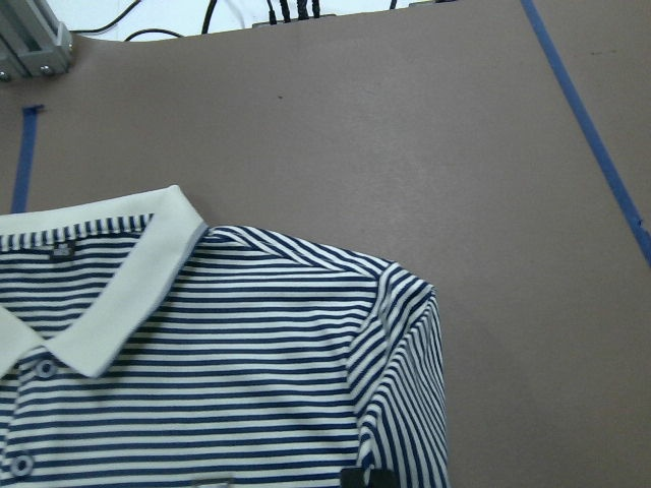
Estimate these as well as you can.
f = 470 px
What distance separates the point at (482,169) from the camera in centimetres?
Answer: 32.4
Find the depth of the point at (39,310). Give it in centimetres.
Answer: 28.3
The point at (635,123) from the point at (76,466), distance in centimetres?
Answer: 41.7
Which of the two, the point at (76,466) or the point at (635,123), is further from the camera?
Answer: point at (635,123)
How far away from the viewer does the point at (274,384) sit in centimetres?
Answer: 26.2
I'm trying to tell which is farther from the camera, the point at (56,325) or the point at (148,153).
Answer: point at (148,153)
